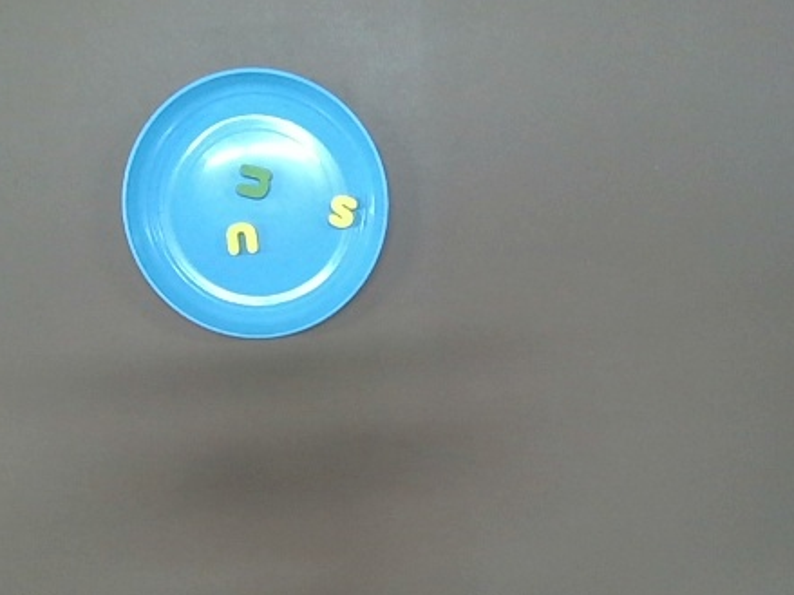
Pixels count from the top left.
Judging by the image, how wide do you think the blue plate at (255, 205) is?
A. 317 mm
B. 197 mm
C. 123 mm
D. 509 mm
B.
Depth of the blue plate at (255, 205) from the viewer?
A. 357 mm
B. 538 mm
B.
